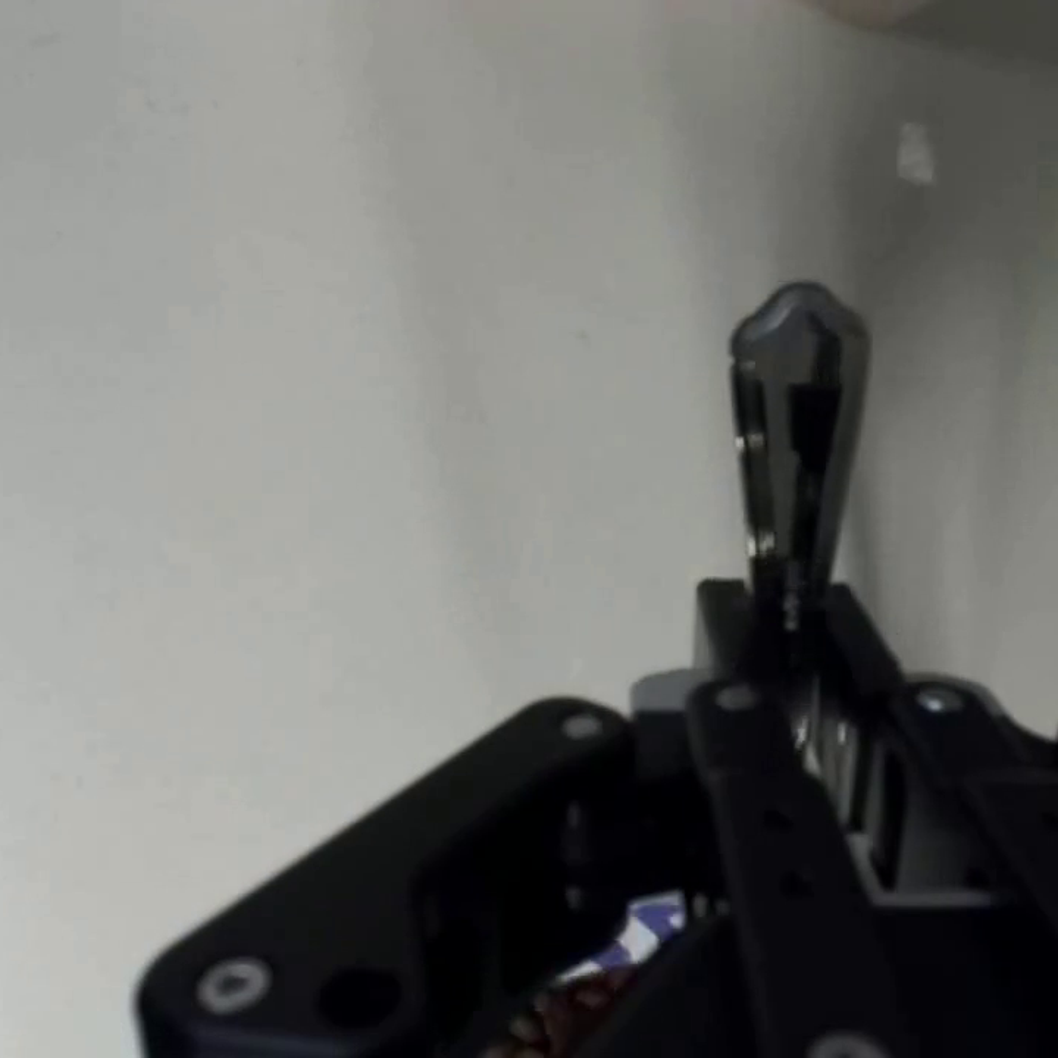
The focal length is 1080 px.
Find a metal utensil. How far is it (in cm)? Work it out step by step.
Location: (801, 375)
Edges: (800, 284), (800, 625)
Span in the image = 625 - 284 = 341 px
True span ≈ 5.0 cm
Distance = focal length × true span / span in the image = 1080 × 5.0 / 341 = 15.8 cm
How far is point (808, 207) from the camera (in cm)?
22.8
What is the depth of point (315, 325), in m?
0.21
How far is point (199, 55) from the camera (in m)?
0.20
